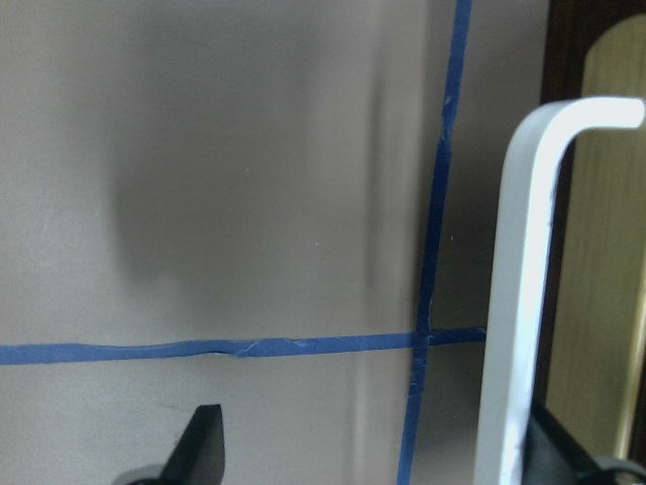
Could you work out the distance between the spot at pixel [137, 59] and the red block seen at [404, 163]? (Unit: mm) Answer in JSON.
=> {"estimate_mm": null}
I want to know how far the spot at pixel [211, 389] is from the camera. (Unit: mm) Answer in JSON.
=> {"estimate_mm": 265}
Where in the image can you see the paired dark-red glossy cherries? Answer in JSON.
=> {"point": null}
From where this photo was taken, how far away is the metal handle? (Unit: mm) Answer in JSON.
=> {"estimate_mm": 151}
